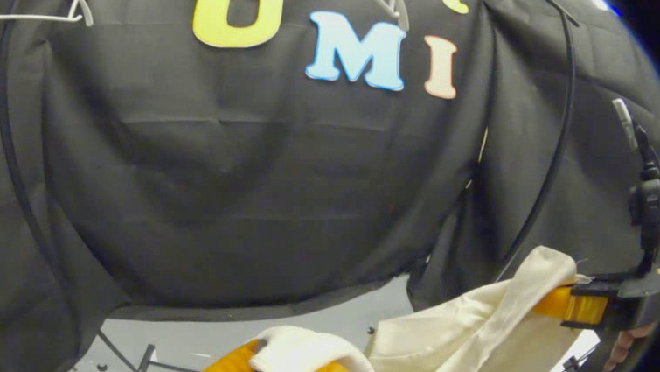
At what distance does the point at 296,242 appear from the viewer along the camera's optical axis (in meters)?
1.045

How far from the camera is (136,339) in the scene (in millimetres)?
817

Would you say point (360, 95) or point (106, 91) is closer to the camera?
point (106, 91)

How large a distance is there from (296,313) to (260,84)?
42.84 inches

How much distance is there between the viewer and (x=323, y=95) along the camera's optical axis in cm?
86.2

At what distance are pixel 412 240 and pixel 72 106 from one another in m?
1.531

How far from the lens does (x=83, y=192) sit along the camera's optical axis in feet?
2.148

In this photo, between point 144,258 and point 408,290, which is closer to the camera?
point 144,258

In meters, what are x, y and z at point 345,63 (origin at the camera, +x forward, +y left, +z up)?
(0.873, -0.072, 0.471)

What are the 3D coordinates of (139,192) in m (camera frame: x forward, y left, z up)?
(0.741, 0.602, -0.014)

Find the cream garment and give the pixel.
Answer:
(473,339)

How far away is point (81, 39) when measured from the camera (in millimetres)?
485

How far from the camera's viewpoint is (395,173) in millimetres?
1105

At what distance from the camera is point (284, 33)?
75.7 cm

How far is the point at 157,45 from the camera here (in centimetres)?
61.3

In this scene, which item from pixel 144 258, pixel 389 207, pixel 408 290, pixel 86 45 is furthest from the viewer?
pixel 408 290

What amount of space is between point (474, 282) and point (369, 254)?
52.6cm

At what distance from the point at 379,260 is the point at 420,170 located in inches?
20.39
